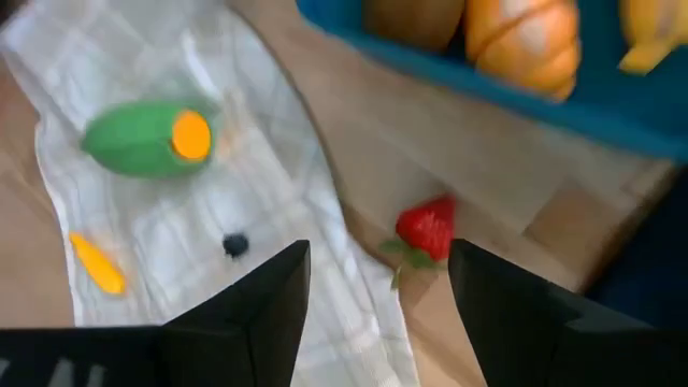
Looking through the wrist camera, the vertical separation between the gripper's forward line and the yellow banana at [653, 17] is 2.9 in up.
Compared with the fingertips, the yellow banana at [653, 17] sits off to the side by 4.4 in right.
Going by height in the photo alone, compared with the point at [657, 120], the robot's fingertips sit lower.
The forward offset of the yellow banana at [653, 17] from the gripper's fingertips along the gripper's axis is 2.4 in.
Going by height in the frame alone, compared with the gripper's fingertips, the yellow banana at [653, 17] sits higher.
